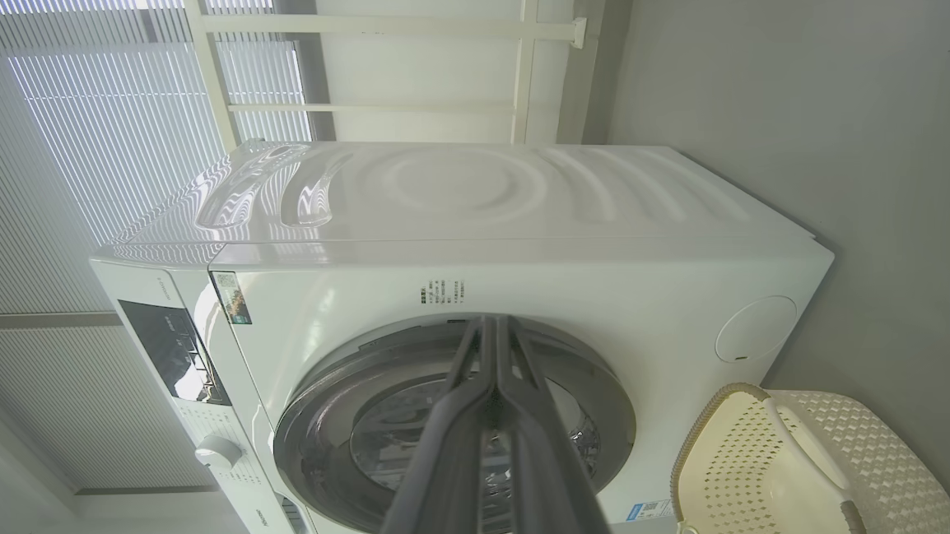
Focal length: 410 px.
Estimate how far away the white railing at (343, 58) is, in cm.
112.5
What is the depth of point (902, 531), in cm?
32.5
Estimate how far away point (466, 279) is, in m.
0.425
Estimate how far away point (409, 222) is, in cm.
48.9
